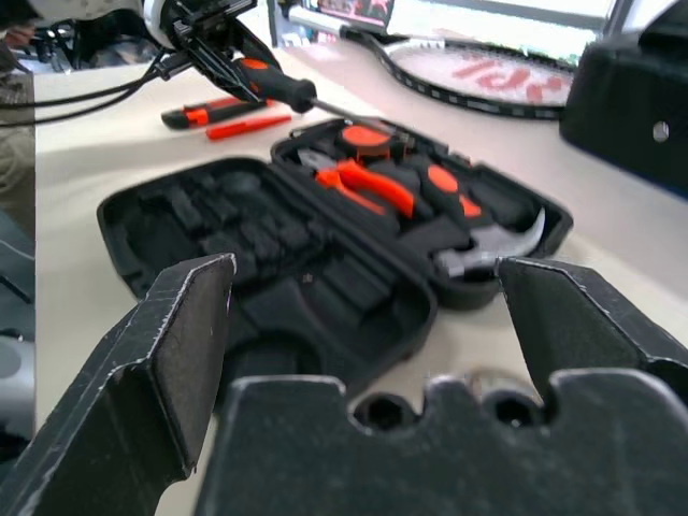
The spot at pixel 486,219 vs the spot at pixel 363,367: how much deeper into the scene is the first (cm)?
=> 7.6 centimetres behind.
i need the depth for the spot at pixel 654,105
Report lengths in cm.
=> Roughly 38.5 centimetres.
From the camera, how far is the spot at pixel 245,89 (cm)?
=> Roughly 37.2 centimetres.
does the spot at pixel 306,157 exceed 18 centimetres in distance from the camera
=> yep
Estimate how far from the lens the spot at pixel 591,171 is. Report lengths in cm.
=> Roughly 45.0 centimetres.
